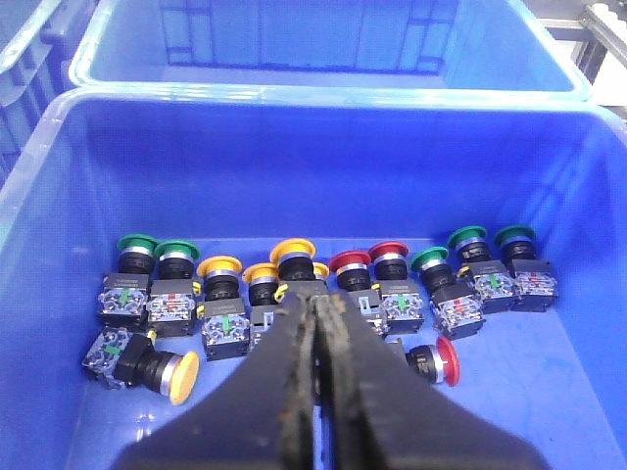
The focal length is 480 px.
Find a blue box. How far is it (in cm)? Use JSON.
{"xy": [432, 49], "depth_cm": 68.6}
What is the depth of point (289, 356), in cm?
8.5
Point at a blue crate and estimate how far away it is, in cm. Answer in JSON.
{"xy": [42, 31], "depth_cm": 42.5}
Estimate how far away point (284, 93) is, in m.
0.366
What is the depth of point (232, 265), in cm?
41.2
